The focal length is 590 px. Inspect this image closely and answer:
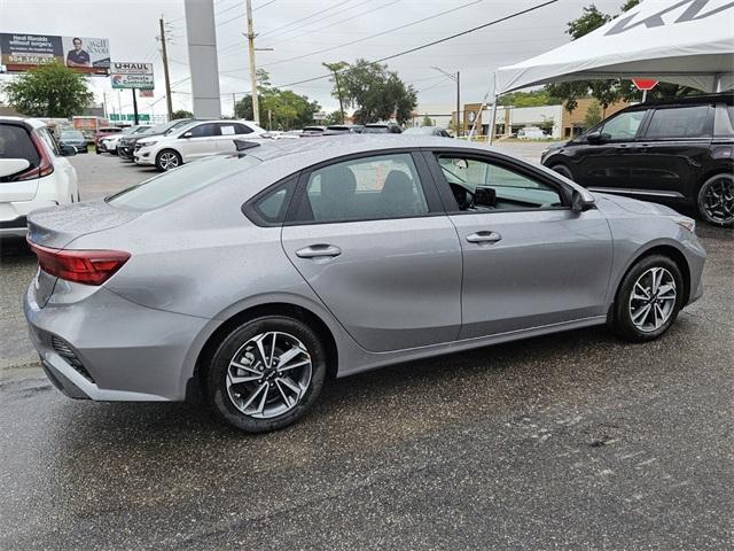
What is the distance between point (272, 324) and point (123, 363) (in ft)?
2.36

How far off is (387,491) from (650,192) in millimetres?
8048

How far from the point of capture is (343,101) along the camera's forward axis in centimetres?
7388

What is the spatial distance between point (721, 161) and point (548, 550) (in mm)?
7508

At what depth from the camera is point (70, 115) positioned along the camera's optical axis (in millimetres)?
55062

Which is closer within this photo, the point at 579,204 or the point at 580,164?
the point at 579,204

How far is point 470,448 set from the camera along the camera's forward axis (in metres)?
2.96

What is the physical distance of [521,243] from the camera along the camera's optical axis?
3.60m

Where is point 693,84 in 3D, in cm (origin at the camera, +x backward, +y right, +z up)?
(-1316, 732, 428)

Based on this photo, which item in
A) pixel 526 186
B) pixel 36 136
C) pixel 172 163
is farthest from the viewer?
pixel 172 163

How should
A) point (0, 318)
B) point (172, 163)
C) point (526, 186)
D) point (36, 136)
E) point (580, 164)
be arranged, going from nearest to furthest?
point (526, 186) → point (0, 318) → point (36, 136) → point (580, 164) → point (172, 163)

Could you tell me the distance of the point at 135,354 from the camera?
2.75m

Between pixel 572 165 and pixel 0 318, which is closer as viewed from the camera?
pixel 0 318

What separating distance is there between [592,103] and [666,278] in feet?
270

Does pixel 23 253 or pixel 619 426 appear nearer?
pixel 619 426

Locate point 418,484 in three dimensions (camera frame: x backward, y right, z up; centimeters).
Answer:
(-267, 23, -95)

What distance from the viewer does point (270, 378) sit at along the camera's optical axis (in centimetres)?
306

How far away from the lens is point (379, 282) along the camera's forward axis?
3213 millimetres

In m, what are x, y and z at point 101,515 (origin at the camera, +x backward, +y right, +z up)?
(-2.50, -1.13, -1.02)

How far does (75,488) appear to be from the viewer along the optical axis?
8.81 ft

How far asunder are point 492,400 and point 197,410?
5.66 ft

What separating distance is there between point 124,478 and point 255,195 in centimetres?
151

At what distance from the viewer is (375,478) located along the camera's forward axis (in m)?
2.74
